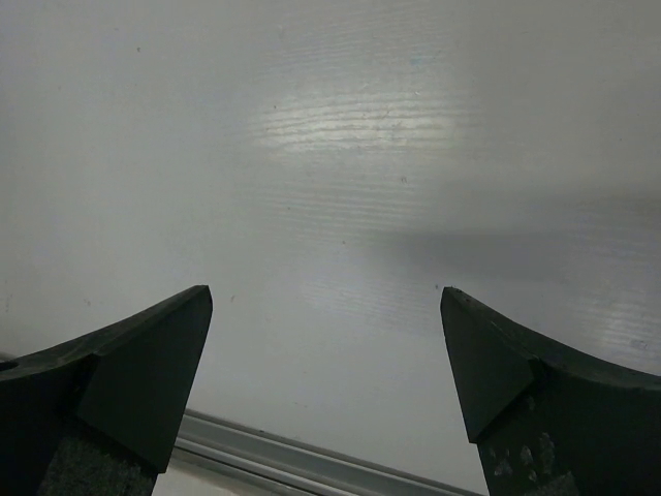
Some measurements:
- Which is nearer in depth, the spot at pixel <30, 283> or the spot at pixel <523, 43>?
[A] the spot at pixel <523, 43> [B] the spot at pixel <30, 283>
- A
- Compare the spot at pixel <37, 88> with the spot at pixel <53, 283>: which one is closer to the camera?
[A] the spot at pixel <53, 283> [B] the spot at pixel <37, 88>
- B
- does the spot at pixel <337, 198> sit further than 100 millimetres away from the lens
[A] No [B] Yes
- B
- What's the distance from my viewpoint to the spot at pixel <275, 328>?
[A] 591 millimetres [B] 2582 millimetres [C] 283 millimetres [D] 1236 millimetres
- C
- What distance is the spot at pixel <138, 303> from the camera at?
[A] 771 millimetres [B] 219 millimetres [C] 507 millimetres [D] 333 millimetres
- D
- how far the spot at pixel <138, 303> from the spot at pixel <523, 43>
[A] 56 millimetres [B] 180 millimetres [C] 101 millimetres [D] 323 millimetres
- D
